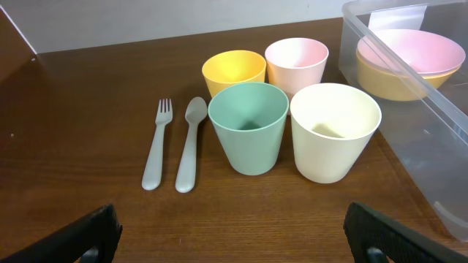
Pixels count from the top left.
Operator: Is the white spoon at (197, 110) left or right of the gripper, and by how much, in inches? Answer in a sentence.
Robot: Lining my fingers up with the white spoon at (197, 110) takes a sideways move of 2.2 in left.
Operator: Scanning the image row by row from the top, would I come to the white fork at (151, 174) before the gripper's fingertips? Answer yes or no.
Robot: Yes.
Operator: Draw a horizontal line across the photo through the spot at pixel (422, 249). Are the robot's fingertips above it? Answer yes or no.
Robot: Yes.
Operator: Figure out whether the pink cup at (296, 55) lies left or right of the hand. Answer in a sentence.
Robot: Relative to the gripper, the pink cup at (296, 55) is on the right.
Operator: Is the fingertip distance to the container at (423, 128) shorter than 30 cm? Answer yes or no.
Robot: yes
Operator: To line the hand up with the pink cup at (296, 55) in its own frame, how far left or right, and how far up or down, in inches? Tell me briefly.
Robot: Move 3.3 in right and 0.9 in up.
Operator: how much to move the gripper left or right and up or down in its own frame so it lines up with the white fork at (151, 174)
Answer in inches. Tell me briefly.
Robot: You'd move 3.9 in left and 3.9 in down.
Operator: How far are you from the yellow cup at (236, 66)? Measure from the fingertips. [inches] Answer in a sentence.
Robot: The distance from the fingertips to the yellow cup at (236, 66) is 10.0 in.
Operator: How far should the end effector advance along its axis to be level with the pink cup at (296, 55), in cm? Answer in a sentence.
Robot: The pink cup at (296, 55) lies ahead of the gripper tips, along the gripper axis, by 26.4 cm.
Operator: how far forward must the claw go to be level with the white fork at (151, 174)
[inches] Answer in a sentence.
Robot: Depth-wise, along the approach, the white fork at (151, 174) lies in front of the fingers by 6.4 in.
